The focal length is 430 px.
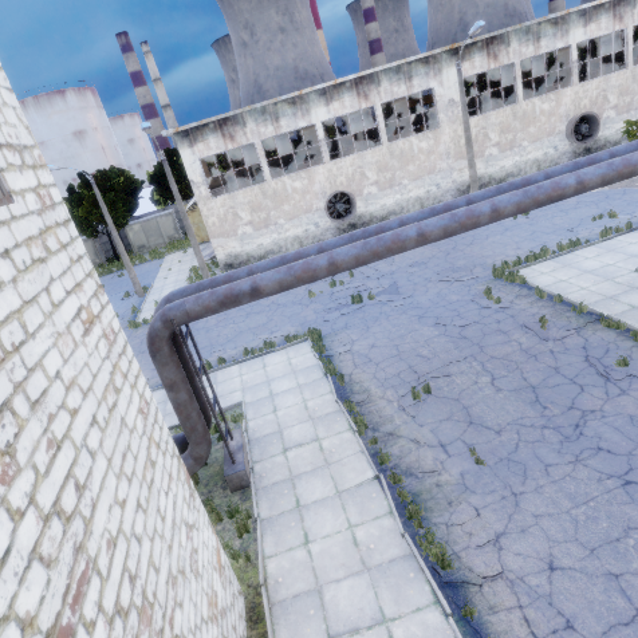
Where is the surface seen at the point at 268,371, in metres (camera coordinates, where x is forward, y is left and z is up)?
(16.60, 2.00, -1.97)

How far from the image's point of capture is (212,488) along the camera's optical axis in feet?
38.9

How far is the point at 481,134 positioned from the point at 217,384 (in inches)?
986

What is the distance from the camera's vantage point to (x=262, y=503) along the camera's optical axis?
36.3 ft

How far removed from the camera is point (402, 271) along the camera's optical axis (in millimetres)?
22297

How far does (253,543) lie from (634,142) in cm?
1405

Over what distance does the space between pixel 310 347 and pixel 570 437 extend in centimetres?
926

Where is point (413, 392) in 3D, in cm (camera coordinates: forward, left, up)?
(1317, -272, -209)

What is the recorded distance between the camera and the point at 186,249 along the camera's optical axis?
4108cm

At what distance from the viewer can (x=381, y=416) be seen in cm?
1292

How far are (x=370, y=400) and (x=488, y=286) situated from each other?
24.8 ft

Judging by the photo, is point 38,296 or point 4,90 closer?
point 38,296

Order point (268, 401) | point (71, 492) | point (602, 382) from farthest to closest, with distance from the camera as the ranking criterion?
1. point (268, 401)
2. point (602, 382)
3. point (71, 492)

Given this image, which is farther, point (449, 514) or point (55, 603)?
point (449, 514)

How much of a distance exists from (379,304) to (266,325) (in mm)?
5438

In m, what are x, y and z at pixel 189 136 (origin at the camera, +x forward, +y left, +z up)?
(25.18, 8.07, 11.41)

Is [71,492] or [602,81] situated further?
[602,81]

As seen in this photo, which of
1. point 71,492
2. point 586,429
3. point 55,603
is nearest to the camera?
point 55,603

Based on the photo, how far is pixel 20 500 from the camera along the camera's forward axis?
3.16 m

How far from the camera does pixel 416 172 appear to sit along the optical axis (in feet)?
96.9

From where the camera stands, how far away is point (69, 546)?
361 centimetres

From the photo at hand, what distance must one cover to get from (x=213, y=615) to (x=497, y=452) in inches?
284

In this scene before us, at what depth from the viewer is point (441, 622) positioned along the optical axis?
26.1 feet
